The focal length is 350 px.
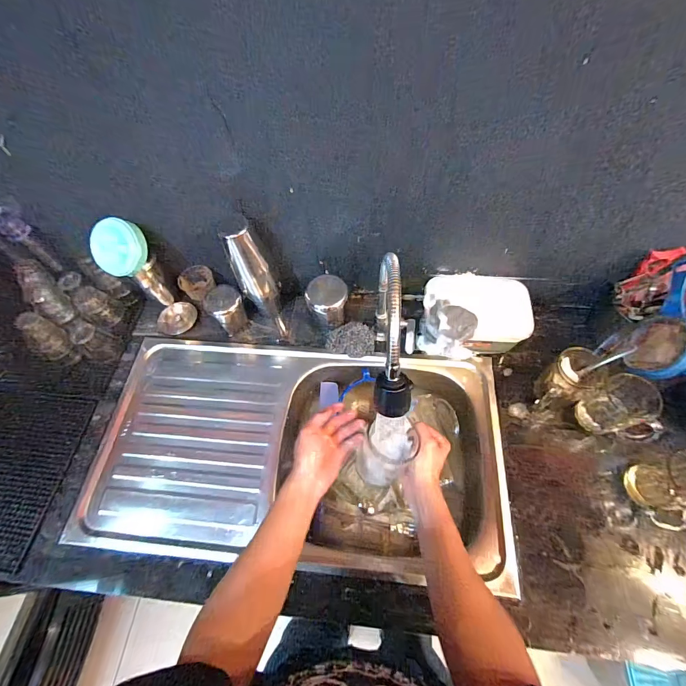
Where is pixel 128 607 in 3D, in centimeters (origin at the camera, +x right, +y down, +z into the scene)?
(-81.1, 100.1, 131.4)

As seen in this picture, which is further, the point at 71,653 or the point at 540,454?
the point at 71,653

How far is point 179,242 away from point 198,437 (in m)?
0.391

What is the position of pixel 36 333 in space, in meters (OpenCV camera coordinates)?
(-0.606, -0.018, 0.686)

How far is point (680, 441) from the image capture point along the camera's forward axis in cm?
64.8

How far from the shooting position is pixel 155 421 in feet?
2.269

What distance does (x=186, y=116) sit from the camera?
0.516 m

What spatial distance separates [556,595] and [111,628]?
1554mm

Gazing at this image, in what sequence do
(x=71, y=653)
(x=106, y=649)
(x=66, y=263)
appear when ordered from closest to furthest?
1. (x=66, y=263)
2. (x=71, y=653)
3. (x=106, y=649)

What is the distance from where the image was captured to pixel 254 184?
1.876 feet

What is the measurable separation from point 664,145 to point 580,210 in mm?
119

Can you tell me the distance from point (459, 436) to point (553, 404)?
0.614 ft

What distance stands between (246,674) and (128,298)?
749mm

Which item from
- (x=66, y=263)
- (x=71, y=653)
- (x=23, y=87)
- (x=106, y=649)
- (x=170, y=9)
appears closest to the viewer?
(x=170, y=9)

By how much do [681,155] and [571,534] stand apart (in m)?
0.584

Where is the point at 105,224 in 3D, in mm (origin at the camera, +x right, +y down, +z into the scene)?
(-442, -220, 645)

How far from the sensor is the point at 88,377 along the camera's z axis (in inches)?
28.71

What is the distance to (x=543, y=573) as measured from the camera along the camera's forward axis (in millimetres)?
538

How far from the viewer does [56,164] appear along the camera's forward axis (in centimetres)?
65.2

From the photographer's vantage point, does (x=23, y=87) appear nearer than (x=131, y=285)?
Yes

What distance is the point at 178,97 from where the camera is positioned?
49.7 cm

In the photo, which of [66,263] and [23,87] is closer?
[23,87]

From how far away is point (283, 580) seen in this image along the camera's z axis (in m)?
0.417
